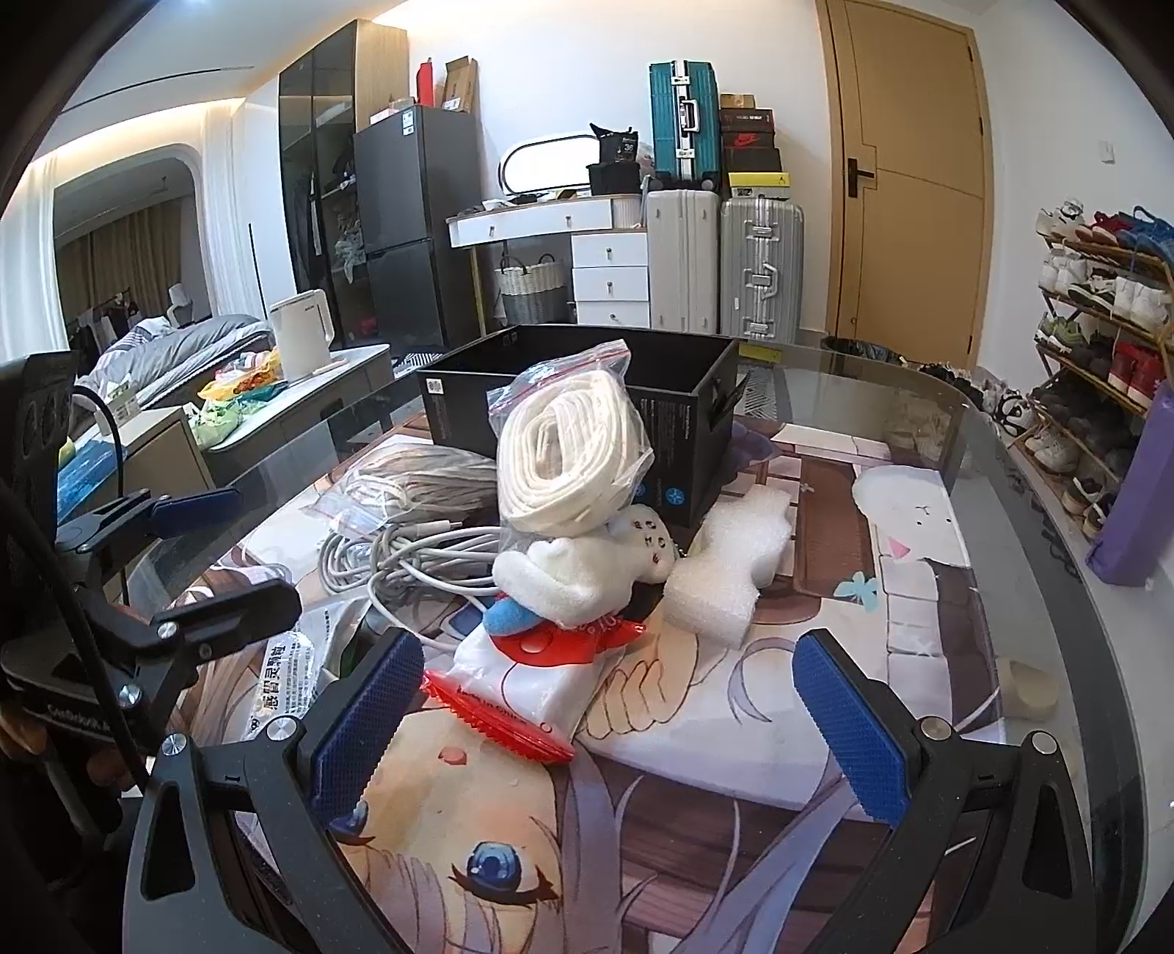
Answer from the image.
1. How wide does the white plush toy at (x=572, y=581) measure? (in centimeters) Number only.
2.7
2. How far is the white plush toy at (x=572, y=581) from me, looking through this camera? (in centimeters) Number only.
14.3
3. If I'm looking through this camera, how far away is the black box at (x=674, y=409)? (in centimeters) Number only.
20.1
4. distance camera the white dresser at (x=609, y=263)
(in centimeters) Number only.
176.7
